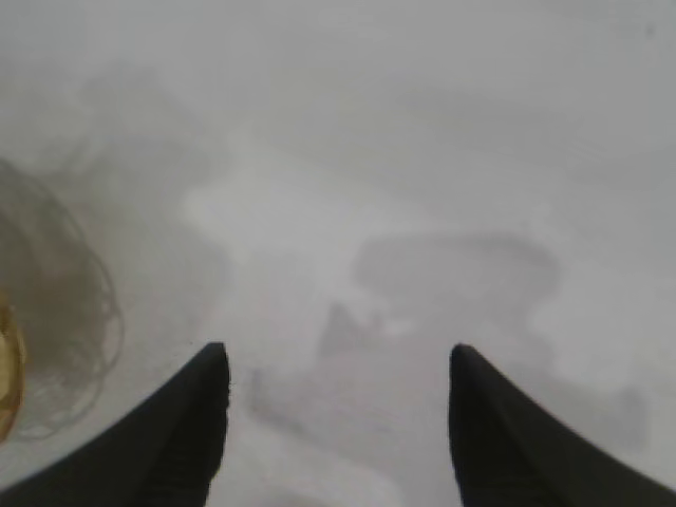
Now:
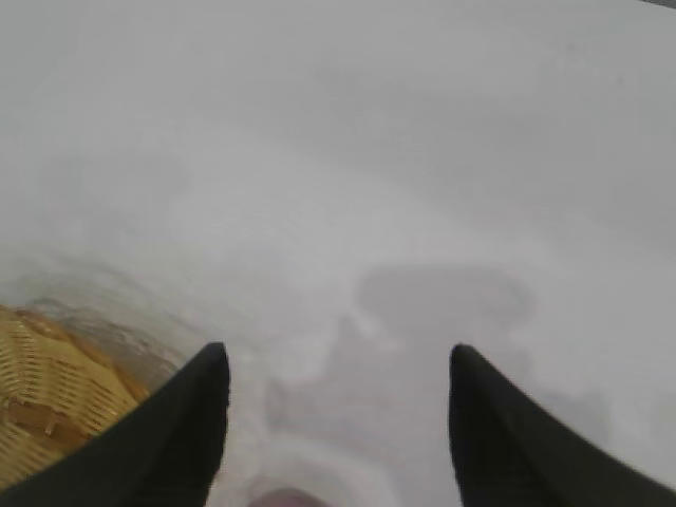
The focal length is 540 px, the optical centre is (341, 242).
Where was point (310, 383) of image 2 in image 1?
[291, 404]
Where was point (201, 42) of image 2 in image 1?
[152, 16]
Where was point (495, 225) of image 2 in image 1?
[499, 211]
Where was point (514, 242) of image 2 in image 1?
[522, 230]
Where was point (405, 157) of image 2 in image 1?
[390, 137]
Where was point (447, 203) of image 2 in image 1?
[441, 187]
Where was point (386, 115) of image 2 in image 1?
[366, 88]
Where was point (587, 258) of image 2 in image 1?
[609, 245]
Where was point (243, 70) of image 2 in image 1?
[200, 44]
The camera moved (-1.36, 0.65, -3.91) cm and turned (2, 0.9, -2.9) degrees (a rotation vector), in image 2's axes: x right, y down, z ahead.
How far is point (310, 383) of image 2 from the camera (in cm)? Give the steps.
Match in image 1: (291, 404)
Lens distortion: small
Without the rotation = (291, 404) rotated by (-2, -0.9, 2.9) degrees = (273, 422)
Parallax in y = 422 - 383 = 39 px
Pixels from centre = 422 - 242 = 180 px
Depth = (focal length · move down - pixels from centre · move ahead) / parallax = (540 · 0.65 - 180 · (-3.91)) / 39 = (351 - (-703.8)) / 39 = 1054.8 / 39 = 27.0 cm
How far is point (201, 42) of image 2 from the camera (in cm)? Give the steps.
Match in image 1: (152, 16)
Lens distortion: small
Without the rotation = (152, 16) rotated by (-2, -0.9, 2.9) degrees = (156, 27)
Parallax in x = 156 - 201 = -45 px
Pixels from centre = 156 - 341 = -185 px
Depth = (focal length · move right - pixels from centre · move ahead) / parallax = (540 · (-1.36) - (-185) · (-3.91)) / (-45) = (-734.4 - 723.35) / (-45) = -1457.75 / (-45) = 32.4 cm
